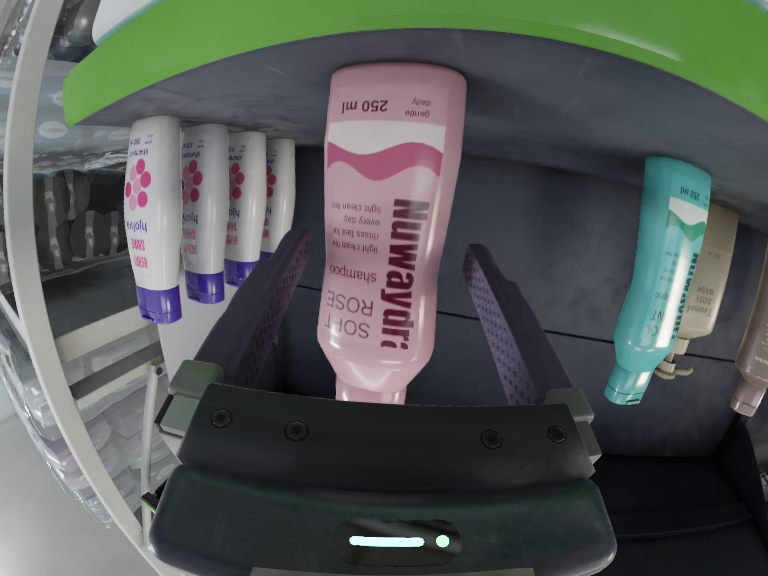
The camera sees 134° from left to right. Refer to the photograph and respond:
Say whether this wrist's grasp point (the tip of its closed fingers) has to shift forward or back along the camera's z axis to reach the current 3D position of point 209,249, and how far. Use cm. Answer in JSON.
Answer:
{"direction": "forward", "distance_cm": 10.5}

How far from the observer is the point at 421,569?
0.035 meters

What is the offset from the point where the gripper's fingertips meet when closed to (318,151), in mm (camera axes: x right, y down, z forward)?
(-95, -174, 266)

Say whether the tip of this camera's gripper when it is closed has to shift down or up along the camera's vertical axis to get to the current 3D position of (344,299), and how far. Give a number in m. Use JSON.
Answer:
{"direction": "down", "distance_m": 0.025}

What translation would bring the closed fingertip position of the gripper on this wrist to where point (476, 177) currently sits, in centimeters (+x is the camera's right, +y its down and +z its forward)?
(11.3, -11.8, 21.5)

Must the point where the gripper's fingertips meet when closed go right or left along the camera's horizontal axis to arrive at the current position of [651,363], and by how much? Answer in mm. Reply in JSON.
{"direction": "right", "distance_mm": 201}

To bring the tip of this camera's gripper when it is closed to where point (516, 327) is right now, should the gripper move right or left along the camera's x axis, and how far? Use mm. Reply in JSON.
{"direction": "right", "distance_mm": 44}

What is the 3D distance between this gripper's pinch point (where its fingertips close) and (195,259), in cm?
21.0

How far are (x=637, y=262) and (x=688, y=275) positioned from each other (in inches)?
1.75

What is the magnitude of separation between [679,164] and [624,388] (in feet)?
0.552

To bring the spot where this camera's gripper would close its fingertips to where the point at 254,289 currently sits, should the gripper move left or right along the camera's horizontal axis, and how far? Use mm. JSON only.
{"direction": "left", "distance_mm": 47}

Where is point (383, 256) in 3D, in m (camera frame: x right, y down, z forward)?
(0.000, -0.013, 0.139)

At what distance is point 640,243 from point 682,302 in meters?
0.058

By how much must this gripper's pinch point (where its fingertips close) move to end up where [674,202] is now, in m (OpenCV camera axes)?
(0.188, -0.036, -0.017)

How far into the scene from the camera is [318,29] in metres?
0.086

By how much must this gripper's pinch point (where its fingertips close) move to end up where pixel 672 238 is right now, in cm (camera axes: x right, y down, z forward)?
(19.0, -1.3, -1.0)

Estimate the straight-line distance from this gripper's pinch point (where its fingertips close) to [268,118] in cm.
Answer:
17.3

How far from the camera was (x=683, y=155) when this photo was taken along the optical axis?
0.134 m

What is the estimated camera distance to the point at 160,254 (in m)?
0.216

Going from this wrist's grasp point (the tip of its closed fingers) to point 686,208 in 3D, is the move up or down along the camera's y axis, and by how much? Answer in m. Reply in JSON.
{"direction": "up", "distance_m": 0.033}
